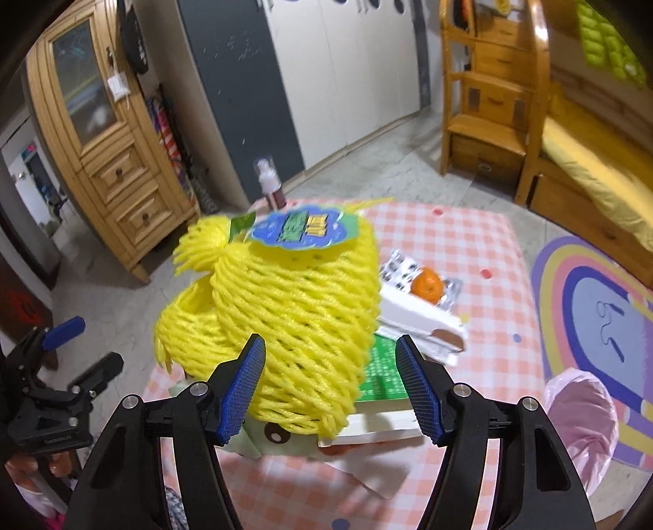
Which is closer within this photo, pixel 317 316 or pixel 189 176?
pixel 317 316

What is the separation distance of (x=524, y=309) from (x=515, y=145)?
111.1 cm

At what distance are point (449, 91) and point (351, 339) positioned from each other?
1254mm

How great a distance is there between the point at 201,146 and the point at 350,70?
38.23 inches

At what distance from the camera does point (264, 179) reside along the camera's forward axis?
376 millimetres

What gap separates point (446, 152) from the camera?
3.608 feet

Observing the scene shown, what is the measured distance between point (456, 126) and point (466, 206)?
43.5 cm

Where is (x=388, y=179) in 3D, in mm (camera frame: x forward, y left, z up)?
(1233, -308, 516)

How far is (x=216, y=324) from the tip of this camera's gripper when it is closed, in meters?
0.074

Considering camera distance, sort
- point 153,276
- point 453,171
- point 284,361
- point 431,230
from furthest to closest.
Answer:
point 453,171
point 153,276
point 431,230
point 284,361

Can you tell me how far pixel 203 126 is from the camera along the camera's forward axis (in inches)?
33.96

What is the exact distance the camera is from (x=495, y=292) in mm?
250

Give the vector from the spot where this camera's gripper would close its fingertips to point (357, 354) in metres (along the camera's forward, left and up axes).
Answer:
(-0.015, -0.012, 0.000)

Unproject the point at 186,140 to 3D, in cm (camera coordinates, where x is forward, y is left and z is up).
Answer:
(104.9, 77.3, 73.4)

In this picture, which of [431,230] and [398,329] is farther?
[431,230]

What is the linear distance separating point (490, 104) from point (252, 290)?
61.66 inches

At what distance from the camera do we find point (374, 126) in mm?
1553

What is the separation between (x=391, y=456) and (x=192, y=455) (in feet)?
0.609

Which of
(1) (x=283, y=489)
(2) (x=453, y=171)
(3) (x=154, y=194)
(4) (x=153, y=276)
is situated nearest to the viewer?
(1) (x=283, y=489)

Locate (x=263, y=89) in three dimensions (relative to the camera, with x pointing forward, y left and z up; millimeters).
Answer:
(853, 293, 823)

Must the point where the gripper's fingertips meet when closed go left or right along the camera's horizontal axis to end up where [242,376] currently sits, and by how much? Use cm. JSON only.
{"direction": "left", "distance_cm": 3.2}

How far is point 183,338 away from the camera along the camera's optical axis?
0.138 m

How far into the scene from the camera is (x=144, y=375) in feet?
2.360

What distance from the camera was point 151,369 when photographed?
73.4 centimetres

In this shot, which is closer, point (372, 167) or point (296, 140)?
point (296, 140)

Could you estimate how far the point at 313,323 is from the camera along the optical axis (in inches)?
4.60

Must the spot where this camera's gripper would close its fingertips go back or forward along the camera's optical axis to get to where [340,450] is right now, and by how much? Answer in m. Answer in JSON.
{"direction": "forward", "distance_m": 0.033}
